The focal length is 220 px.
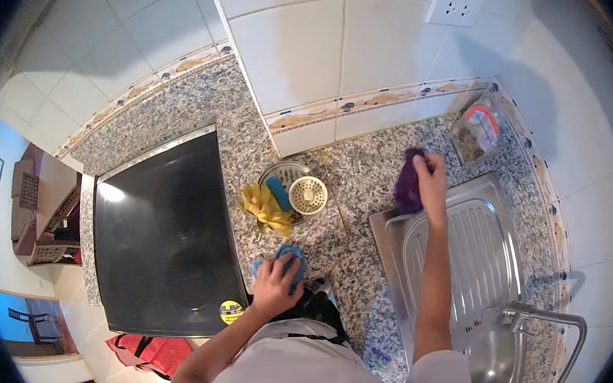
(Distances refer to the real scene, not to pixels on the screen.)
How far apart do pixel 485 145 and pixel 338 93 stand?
1.331 ft

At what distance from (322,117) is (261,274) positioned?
0.342 m

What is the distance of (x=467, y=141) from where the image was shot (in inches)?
18.46

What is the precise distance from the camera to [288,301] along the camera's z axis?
1.362 feet

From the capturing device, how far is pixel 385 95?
1.359 ft

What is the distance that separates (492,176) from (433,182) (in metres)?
0.359

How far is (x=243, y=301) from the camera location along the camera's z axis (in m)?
0.488

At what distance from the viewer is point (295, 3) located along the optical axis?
0.629 feet

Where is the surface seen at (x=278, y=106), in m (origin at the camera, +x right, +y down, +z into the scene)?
(-0.049, -0.149, 0.372)

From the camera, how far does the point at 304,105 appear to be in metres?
0.387

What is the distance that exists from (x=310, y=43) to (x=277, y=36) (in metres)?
0.049

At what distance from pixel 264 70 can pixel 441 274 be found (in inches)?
17.48

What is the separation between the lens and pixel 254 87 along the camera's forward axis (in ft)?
1.024

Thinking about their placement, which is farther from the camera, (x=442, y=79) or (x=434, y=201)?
(x=442, y=79)

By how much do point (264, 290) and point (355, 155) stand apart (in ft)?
1.241

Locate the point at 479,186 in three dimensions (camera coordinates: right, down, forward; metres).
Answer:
(0.494, -0.010, 0.498)

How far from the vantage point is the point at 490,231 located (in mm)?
461

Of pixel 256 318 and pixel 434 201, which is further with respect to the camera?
pixel 256 318

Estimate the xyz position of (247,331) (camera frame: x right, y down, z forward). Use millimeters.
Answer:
(-117, 276, 367)

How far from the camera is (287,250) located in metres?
0.471
